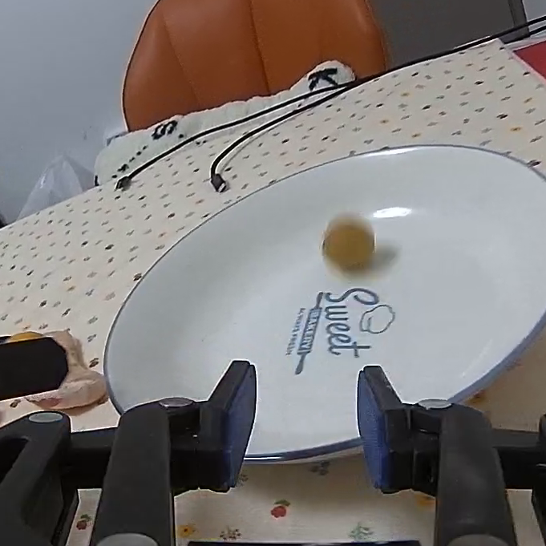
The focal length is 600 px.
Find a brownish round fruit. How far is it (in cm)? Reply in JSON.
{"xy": [347, 241], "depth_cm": 29.1}
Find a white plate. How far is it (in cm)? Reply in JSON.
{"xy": [471, 270], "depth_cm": 25.6}
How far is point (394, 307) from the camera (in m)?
0.26
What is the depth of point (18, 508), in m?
0.06
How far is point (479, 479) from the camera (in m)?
0.07
